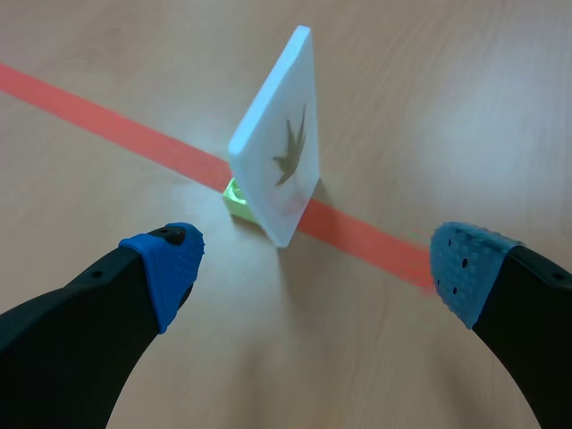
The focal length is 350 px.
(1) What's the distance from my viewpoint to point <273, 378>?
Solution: 15.3 cm
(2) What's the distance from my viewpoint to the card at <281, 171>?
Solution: 13.2 cm
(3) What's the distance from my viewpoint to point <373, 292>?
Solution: 16.8 cm
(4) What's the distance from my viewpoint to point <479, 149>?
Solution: 20.1 cm
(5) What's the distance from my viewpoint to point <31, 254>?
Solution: 18.1 cm
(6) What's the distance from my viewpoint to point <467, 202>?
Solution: 18.7 cm
